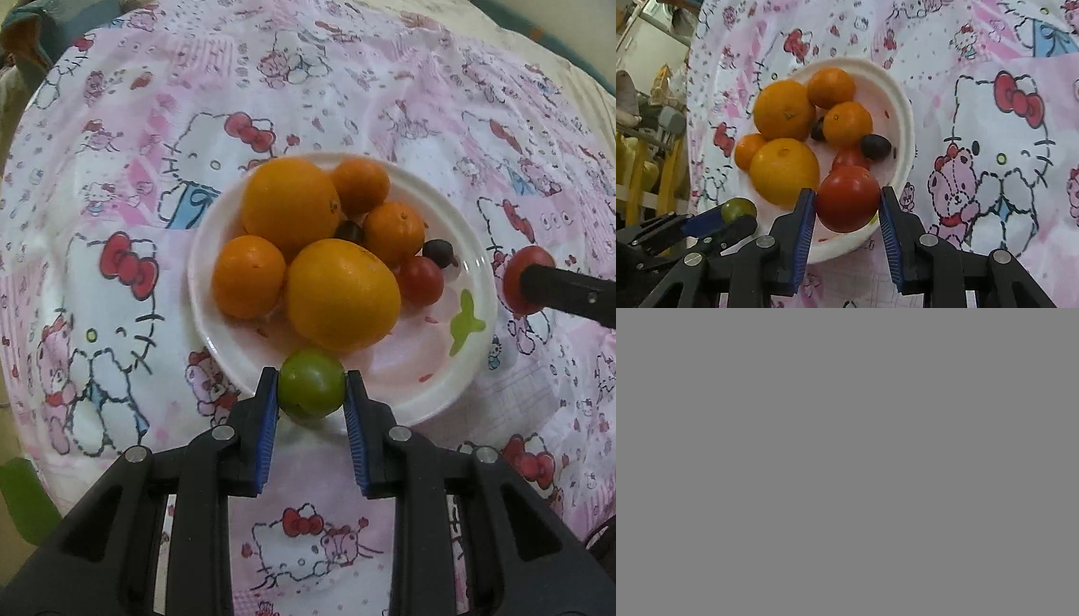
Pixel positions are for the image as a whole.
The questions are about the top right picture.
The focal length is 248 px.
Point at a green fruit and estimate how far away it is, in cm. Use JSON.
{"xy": [738, 210], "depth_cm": 19.1}
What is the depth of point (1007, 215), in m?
0.129
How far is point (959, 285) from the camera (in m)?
0.055
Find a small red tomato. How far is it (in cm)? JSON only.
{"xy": [850, 157], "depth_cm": 19.3}
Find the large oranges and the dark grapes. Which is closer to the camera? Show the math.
Large oranges: at (784, 115), depth ≈ 21.9 cm
Dark grapes: at (876, 147), depth ≈ 18.8 cm
Compare the depths: 18.8 < 21.9
Closer: dark grapes
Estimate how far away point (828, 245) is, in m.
0.175
